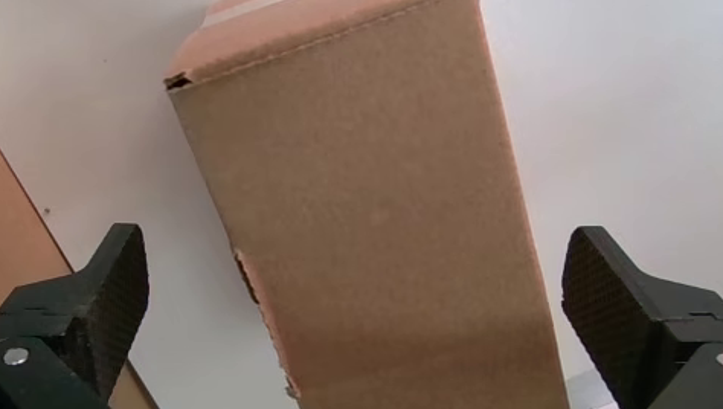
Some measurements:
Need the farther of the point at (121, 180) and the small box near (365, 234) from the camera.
the point at (121, 180)

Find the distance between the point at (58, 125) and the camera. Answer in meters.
around 0.340 meters

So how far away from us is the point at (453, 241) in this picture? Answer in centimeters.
around 12.0 centimeters

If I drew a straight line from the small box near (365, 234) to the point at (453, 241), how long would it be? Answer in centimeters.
around 1.6 centimeters

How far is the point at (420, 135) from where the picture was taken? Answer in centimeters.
around 11.1 centimeters

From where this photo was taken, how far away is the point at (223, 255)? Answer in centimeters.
around 38.9 centimeters

